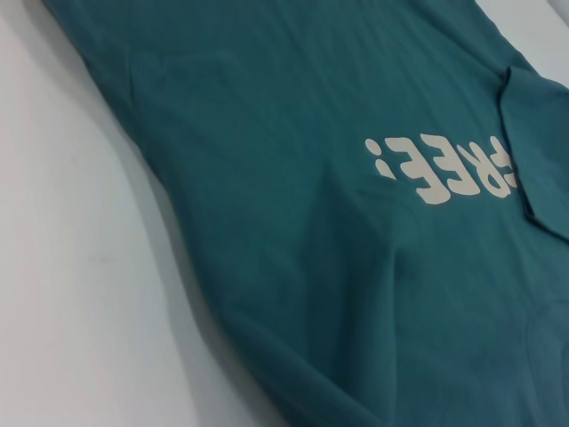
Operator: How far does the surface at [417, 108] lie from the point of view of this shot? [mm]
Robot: approx. 407 mm
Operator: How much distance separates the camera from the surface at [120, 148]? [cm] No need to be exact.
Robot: approx. 24 cm
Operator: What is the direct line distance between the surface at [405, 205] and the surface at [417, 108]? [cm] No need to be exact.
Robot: approx. 15 cm
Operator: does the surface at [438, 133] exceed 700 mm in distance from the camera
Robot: no
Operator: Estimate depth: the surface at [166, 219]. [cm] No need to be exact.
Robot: approx. 24 cm
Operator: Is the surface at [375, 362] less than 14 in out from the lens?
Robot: yes
